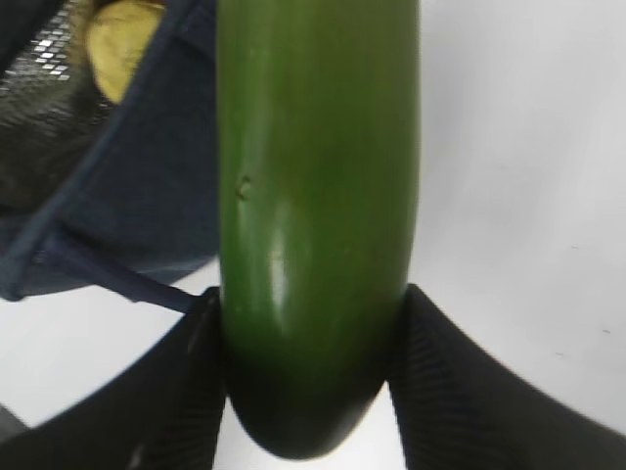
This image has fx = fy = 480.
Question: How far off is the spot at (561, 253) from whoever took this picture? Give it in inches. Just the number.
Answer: 12.6

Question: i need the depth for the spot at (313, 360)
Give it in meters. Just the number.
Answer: 0.098

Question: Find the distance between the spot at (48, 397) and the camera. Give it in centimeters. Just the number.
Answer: 37.5

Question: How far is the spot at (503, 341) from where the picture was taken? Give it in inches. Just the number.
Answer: 12.4

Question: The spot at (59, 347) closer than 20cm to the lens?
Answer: No.

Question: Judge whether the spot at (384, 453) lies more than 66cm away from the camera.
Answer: No.

